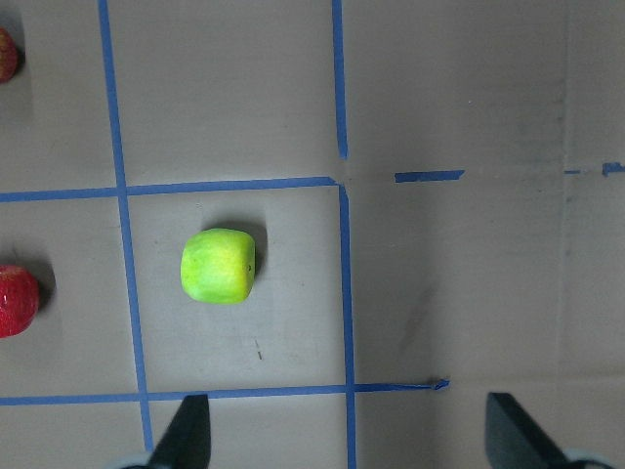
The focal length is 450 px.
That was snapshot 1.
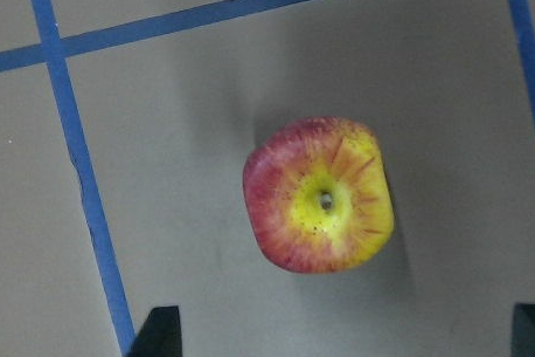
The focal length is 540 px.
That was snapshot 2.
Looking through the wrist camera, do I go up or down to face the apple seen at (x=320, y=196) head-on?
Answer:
Move up in the image.
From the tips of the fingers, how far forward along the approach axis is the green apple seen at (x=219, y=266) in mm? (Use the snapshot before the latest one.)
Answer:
273 mm in the pointing direction.
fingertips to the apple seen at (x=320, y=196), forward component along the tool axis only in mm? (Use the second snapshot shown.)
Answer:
73 mm forward.
